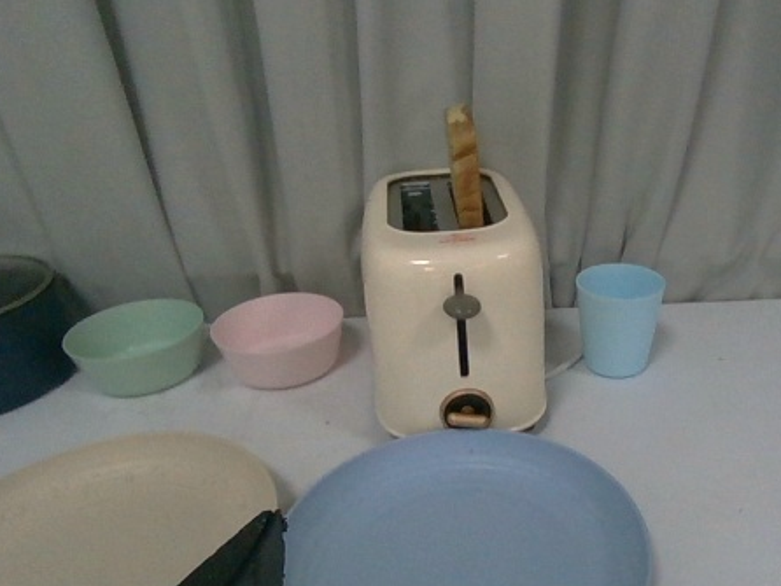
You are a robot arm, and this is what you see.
Seen from the hand camera, aiming at the blue plate at column 466, row 569 calls for a shift down.
The gap from the gripper tips to the beige plate at column 79, row 569 is around 0.442m.
To line up with the blue plate at column 466, row 569, the gripper must shift left.
